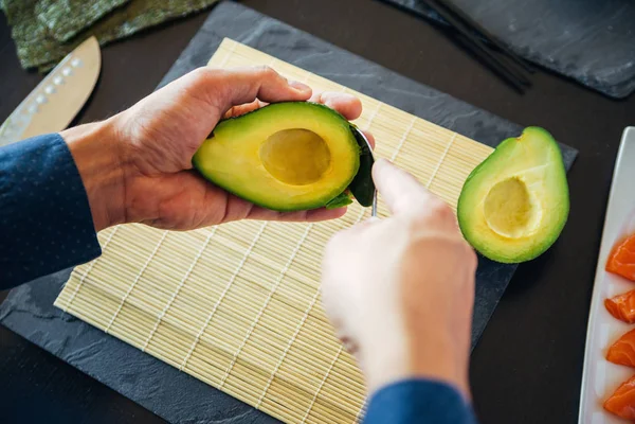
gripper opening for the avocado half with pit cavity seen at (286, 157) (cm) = 6.8
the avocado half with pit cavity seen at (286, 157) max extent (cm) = 10.5
